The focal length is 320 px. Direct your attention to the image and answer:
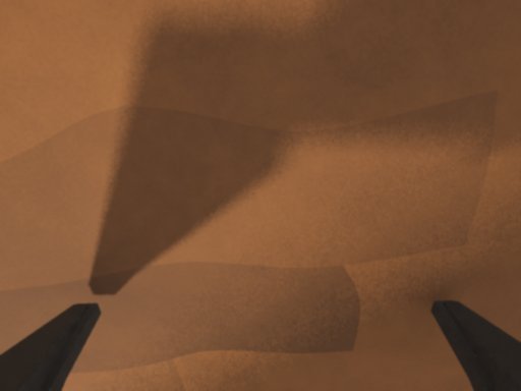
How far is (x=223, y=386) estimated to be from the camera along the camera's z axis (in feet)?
0.41

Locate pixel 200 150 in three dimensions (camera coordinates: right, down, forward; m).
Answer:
(-0.014, -0.010, 0.072)

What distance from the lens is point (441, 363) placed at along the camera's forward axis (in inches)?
4.47

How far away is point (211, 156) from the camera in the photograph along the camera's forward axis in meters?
0.07

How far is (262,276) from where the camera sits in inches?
3.65

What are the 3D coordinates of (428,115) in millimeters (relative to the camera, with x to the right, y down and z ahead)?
(35, -17, 67)

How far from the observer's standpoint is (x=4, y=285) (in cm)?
9.6

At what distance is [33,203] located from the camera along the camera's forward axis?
0.264 ft

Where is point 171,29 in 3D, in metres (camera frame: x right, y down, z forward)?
(-0.017, -0.031, 0.060)

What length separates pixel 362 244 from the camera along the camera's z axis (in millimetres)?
86

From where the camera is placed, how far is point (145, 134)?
0.231 feet

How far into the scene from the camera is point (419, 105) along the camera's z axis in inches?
2.61
